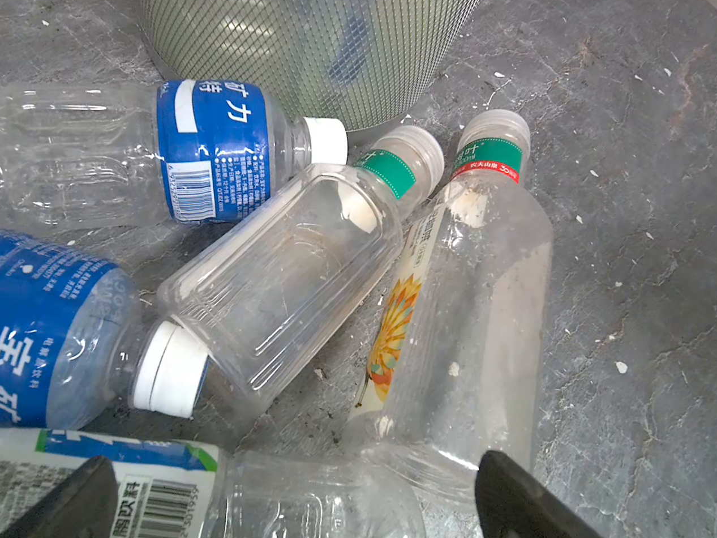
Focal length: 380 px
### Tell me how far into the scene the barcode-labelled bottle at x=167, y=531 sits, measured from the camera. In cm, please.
9.6 cm

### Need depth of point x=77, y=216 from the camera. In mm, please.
144 mm

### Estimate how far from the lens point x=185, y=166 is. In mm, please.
149 mm

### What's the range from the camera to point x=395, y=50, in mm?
198 mm

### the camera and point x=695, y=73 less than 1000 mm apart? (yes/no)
yes

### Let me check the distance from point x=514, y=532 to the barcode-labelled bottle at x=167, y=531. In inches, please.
3.3 in

